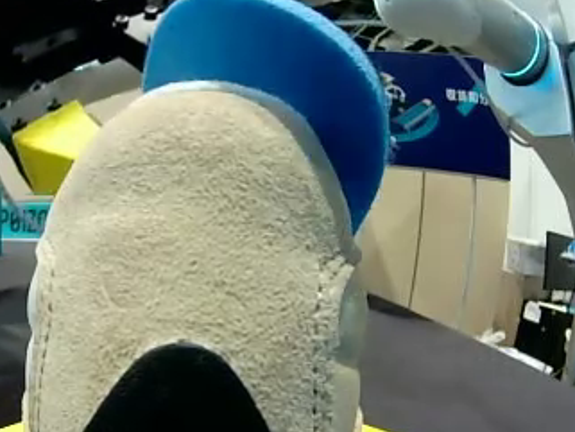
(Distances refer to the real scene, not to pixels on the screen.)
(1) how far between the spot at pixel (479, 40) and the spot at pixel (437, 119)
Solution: Approx. 1517 mm.
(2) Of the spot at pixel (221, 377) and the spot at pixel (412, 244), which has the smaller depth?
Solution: The spot at pixel (221, 377).
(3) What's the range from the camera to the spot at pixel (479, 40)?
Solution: Approx. 450 mm.
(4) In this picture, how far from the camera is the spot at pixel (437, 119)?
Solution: Approx. 1849 mm.
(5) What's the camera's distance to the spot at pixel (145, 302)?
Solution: Approx. 56 mm.
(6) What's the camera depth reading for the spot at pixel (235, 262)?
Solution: Approx. 60 mm.
